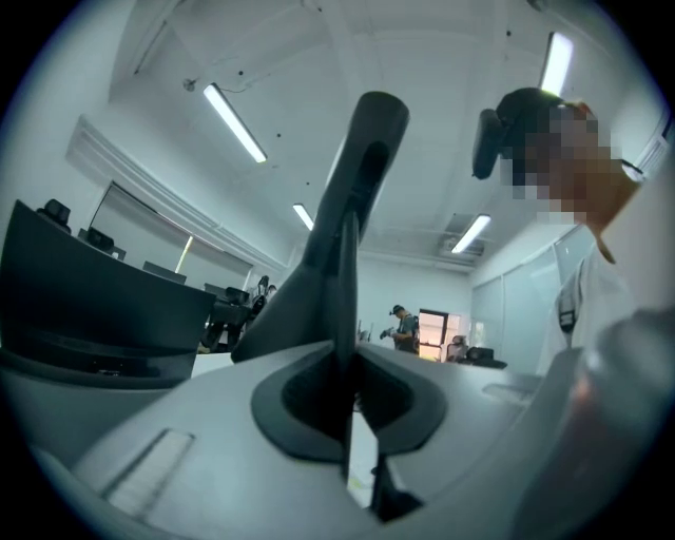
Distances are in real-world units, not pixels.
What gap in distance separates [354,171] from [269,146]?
9.658 feet

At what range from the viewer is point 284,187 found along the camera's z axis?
2.928 m

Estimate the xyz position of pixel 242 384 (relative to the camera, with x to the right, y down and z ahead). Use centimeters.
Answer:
(-3.9, 4.7, 5.0)

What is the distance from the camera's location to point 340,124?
66.45 inches

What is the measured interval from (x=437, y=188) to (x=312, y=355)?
3061mm

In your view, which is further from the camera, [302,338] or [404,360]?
[302,338]

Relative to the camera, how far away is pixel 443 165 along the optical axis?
184.6 cm

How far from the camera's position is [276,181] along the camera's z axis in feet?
9.228

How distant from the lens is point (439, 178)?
208.1 centimetres

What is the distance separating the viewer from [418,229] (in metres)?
3.204

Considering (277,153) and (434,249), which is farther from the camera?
(434,249)

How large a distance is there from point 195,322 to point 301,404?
1.973 ft

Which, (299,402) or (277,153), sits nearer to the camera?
(299,402)

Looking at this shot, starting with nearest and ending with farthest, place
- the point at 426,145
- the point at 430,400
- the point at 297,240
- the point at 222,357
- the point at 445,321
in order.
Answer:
the point at 430,400, the point at 222,357, the point at 426,145, the point at 445,321, the point at 297,240

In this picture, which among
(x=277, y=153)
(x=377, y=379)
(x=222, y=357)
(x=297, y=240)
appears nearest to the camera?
(x=377, y=379)

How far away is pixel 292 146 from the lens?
6.761 feet

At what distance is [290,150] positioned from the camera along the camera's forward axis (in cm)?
213.1

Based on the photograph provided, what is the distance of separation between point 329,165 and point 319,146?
0.373 meters

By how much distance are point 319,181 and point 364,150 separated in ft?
9.996

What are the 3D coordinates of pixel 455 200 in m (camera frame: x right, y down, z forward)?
(2.058, -1.200, 2.332)

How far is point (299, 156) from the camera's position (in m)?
2.238

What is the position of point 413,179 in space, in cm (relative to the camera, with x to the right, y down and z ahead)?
(121.2, -143.5, 224.0)

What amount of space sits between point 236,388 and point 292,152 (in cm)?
293.6
